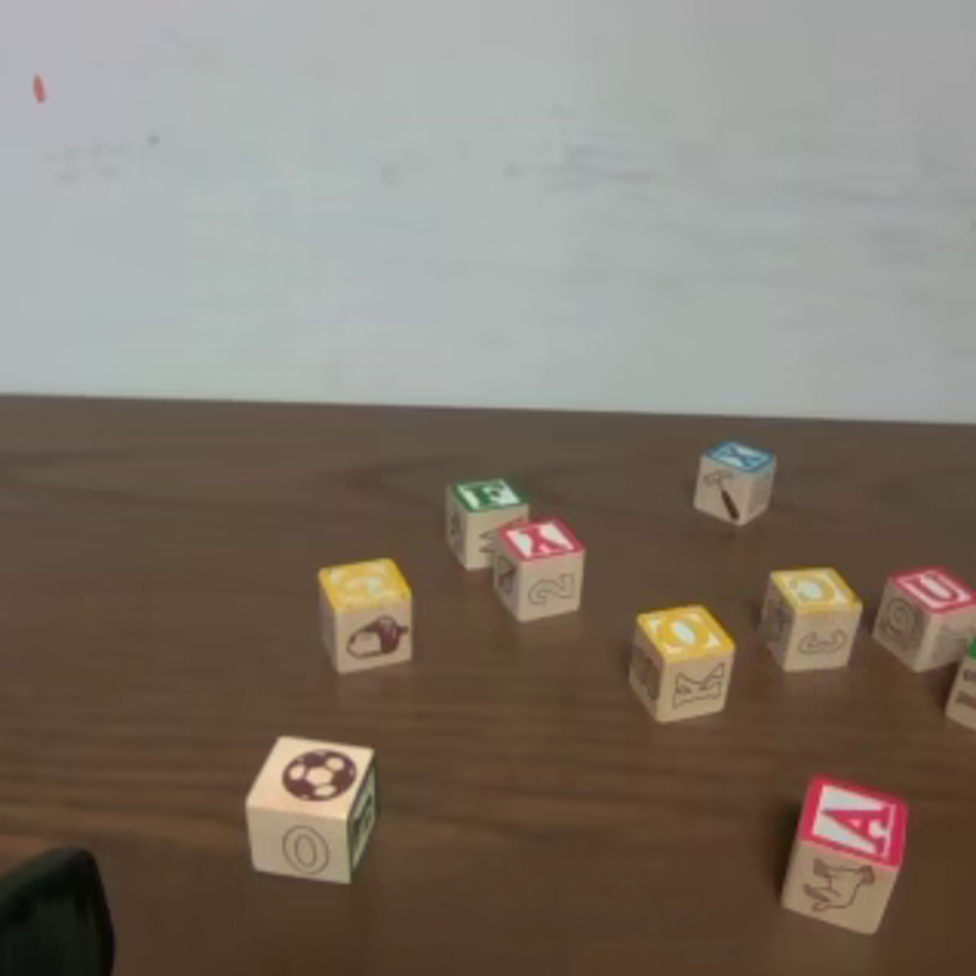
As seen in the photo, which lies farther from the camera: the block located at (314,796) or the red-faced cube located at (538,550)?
The red-faced cube.
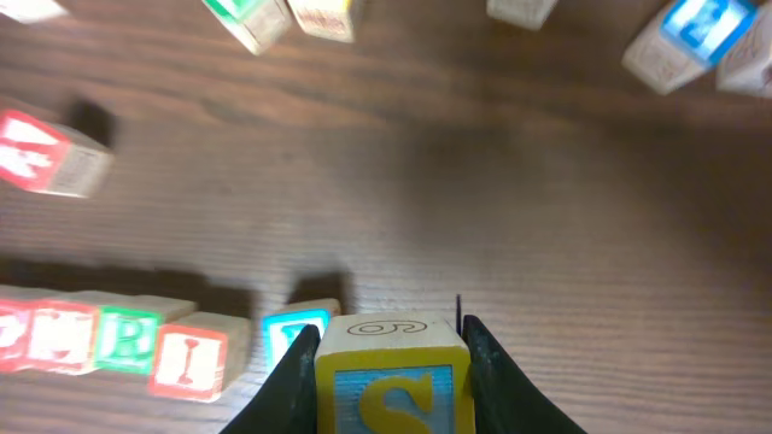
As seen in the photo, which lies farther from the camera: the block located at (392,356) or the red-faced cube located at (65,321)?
The red-faced cube.
